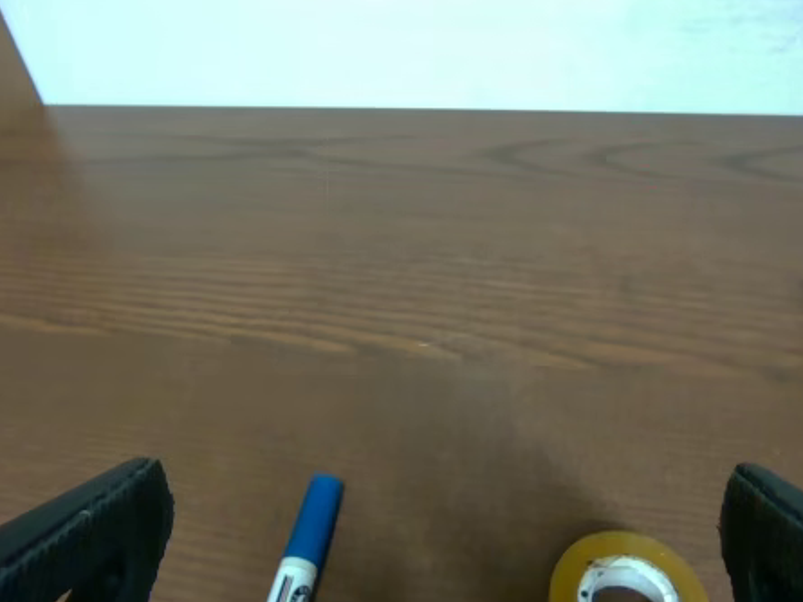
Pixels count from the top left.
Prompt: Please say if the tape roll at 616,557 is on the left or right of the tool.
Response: right

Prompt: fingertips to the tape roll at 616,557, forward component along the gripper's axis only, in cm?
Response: 8.1

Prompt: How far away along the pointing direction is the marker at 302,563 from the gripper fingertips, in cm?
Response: 8.5

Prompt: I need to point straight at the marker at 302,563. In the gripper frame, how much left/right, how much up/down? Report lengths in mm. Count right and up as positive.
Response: -52, -123

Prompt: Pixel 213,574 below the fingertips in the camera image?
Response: yes

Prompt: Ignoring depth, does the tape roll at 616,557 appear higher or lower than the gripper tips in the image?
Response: lower

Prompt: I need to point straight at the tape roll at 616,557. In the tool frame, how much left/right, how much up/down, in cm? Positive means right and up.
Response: 6.8, -11.5

